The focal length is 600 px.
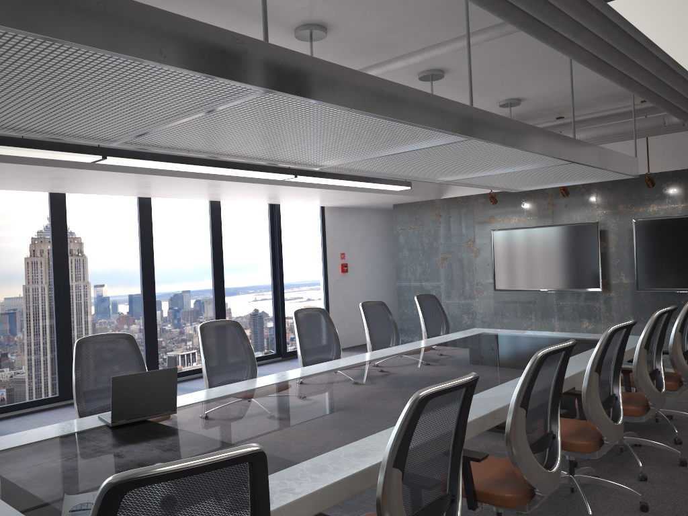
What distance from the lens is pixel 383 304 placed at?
6.19 metres

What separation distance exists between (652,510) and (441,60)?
3.88 meters

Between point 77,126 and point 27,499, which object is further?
point 77,126

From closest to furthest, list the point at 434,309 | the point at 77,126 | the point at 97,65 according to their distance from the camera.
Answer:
the point at 97,65
the point at 77,126
the point at 434,309

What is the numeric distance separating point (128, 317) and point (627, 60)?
6.47 m

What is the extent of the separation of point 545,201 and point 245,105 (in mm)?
6928

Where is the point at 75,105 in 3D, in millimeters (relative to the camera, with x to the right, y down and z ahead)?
(-1159, -657, 2573)

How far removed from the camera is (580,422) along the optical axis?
3.89 meters

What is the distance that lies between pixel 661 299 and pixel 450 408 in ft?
21.6

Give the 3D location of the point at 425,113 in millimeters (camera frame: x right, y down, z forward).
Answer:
(442, -780, 3226)

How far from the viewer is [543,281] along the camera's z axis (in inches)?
340

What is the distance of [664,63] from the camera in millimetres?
4081

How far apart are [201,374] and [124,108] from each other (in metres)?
6.46

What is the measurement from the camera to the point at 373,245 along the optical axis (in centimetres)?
1153

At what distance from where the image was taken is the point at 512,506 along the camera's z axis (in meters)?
2.78

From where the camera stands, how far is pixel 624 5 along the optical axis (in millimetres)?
2116

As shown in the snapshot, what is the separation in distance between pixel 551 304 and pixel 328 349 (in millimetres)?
4518

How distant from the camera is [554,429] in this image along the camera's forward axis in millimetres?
3013

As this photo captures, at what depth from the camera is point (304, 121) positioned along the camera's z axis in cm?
305

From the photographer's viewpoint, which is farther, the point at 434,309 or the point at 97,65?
the point at 434,309

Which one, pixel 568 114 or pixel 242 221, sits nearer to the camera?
pixel 568 114

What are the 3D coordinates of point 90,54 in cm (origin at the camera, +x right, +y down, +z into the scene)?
(-84, -67, 197)

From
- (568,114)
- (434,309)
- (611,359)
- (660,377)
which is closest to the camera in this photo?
(611,359)
